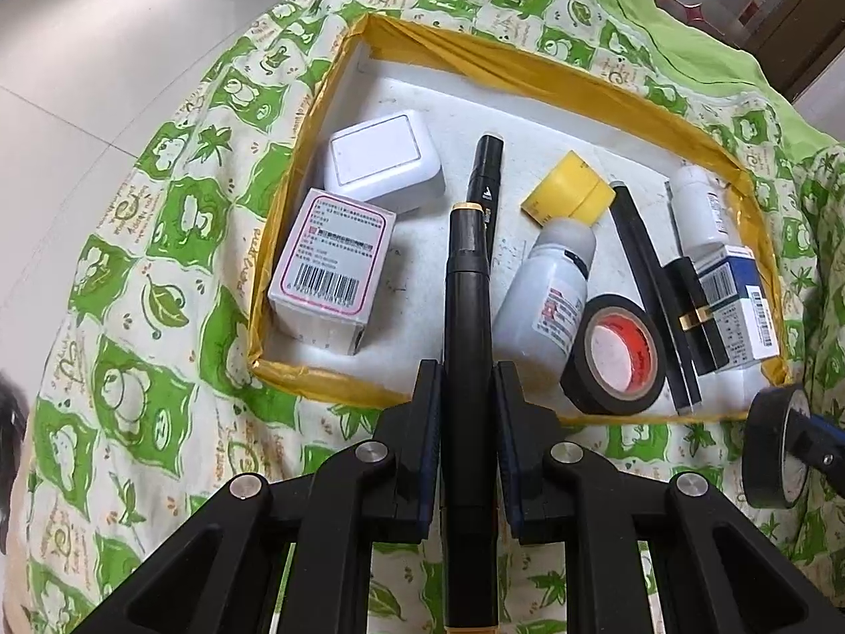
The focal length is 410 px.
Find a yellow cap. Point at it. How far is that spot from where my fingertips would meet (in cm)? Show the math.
Where the fingertips would meet: pixel (463, 371), depth ~ 13.1 cm
Yellow cap: pixel (568, 192), depth ~ 19.0 cm
Ahead = object depth - fingertip depth = 19.0 - 13.1 = 5.9 cm
Right of the fingertips ~ 5.0 cm
Down from the fingertips ~ -6.9 cm
Straight-line distance = sqrt(ahead**2 + right**2 + down**2) = sqrt(5.9**2 + 5.0**2 + (-6.9)**2) = 10.4 cm
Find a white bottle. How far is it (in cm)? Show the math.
Location: (548, 299)
Edge pixels: (509, 287), (582, 313)
Span in the image = sqrt((582 - 509)**2 + (313 - 287)**2) = 77 px
Physical span ~ 3.3 cm
Depth = focal length * physical span / span in the image = 410 * 3.3 / 77 = 17.6 cm
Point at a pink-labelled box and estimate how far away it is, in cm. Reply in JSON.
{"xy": [330, 272], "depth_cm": 13.3}
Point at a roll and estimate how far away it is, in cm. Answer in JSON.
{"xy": [765, 446], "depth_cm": 12.1}
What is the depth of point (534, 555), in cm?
14.9
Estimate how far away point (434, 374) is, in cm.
11.0
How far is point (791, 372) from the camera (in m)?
0.248
